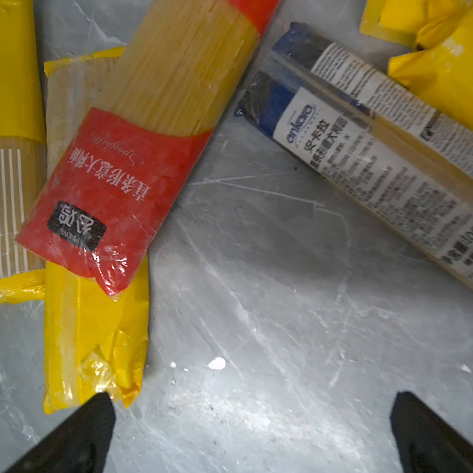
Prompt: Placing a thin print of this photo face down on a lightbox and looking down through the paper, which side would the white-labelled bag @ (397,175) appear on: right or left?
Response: Left

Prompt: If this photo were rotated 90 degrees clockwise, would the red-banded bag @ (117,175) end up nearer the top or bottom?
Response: Top

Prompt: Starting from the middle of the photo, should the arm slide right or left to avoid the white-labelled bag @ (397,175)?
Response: Left

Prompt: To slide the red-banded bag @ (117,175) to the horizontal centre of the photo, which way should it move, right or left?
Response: Right

